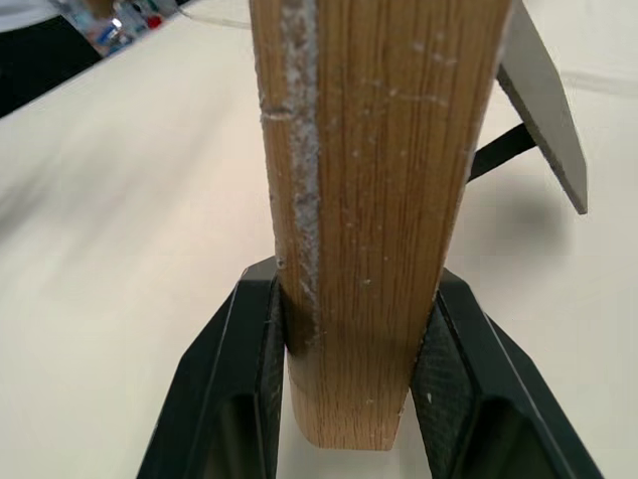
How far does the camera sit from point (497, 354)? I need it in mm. 61 millimeters
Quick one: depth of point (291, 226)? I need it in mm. 63 millimeters
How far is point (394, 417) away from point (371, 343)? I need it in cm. 2.9 centimeters
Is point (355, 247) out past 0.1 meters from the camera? no
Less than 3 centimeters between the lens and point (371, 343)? no
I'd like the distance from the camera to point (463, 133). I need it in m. 0.056 meters
